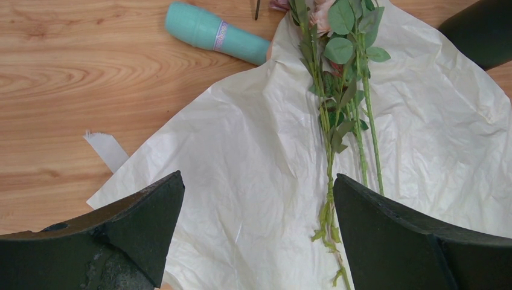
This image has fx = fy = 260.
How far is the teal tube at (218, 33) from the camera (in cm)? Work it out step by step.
Real size ≈ 12.2 cm
Edges: (166, 16), (267, 50)
Size in the image = √((267 − 166)² + (50 − 16)²) = 107 px
Distance from the camera = focal length × real size ÷ size in the image = 260 × 12.2 ÷ 107 = 29.6 cm
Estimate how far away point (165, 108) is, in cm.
32.3
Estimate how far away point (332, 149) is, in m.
0.331
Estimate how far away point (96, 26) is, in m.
0.316
